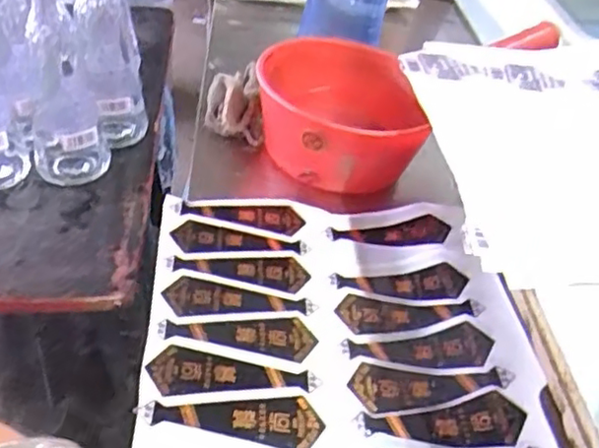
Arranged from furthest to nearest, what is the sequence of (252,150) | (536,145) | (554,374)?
(252,150), (536,145), (554,374)

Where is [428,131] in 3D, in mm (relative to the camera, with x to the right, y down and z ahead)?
(111, -80, 571)

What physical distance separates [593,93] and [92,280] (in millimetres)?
469

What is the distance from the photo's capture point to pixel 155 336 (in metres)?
0.444

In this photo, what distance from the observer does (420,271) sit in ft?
1.755

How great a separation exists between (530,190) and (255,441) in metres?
0.315

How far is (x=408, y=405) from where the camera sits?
0.441m

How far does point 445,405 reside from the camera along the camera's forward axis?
44.0 cm

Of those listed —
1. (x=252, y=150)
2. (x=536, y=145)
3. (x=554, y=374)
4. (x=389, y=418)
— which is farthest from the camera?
(x=252, y=150)

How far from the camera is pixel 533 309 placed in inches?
14.70

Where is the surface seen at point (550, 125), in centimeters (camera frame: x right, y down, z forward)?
(21.5, -8.5, 56.8)

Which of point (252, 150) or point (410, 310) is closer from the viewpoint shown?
point (410, 310)

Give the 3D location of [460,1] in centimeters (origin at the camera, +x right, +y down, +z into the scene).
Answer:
(27.4, -37.8, 111.5)

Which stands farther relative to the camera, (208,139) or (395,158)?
(208,139)

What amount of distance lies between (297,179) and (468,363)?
230mm

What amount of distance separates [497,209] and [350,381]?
21.6 cm

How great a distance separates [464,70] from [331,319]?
26.2cm

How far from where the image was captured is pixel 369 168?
1.919 feet

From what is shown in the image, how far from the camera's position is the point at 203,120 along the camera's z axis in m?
0.649

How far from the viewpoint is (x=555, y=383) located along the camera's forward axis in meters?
0.343

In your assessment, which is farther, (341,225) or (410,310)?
(341,225)

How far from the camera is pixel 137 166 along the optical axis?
70.7 centimetres

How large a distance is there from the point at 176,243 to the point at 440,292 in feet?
0.678
